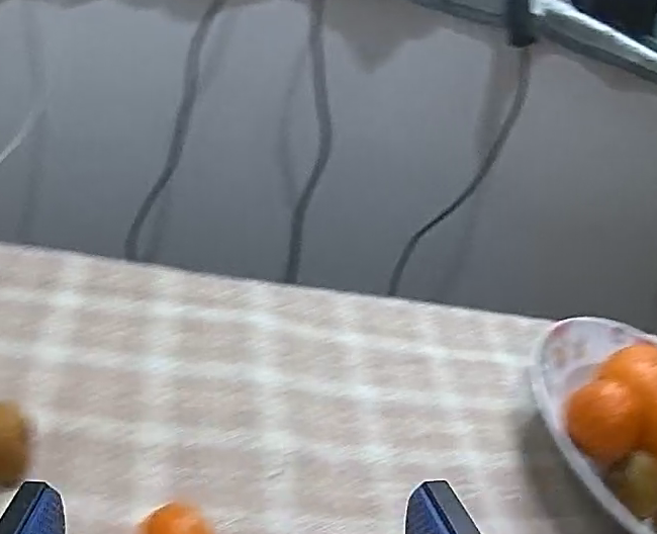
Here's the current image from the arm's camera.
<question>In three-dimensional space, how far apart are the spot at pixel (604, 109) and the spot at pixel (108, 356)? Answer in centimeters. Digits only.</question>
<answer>47.8</answer>
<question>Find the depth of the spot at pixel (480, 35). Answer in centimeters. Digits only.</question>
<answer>46.5</answer>
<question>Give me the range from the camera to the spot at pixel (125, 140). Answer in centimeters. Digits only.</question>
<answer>45.9</answer>
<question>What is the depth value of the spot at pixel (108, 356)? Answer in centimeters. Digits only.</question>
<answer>25.4</answer>
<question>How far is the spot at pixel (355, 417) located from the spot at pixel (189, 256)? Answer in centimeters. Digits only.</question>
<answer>30.0</answer>
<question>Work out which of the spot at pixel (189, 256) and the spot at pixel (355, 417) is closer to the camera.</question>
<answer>spot at pixel (355, 417)</answer>
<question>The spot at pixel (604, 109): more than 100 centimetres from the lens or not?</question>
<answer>no</answer>
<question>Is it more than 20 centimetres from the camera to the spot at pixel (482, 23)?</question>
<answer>yes</answer>
